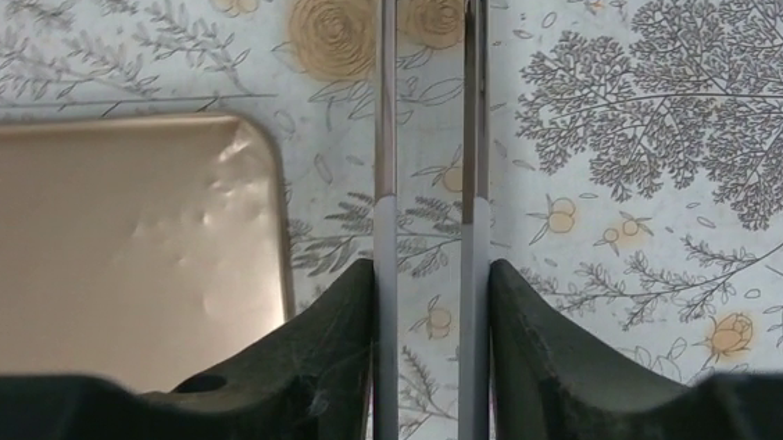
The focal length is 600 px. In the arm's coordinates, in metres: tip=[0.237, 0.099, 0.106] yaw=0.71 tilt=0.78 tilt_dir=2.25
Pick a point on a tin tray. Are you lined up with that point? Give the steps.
Tin tray: pixel (63, 247)
Going straight down, the gripper lands at: (429, 220)
Gap right in the image ≈ -0.153 m
Gap up in the image ≈ -0.009 m
Image right, in the arm's axes = (cos(yaw), sin(yaw)) = (cos(0.71), sin(0.71)) = (0.758, 0.652)
Image up, in the arm's axes = (-sin(yaw), cos(yaw)) = (-0.652, 0.758)
Move = gap right × image right + gap up × image up = -0.153 × (0.758, 0.652) + (-0.009) × (-0.652, 0.758) = (-0.110, -0.107) m
Target = tip + move = (0.237, 0.099) + (-0.110, -0.107) = (0.127, -0.008) m
Distance to move = √((-0.110)² + (-0.107)²) = 0.153 m
Lined up (within 0.02 m)? 0.153 ≥ 0.02, so no
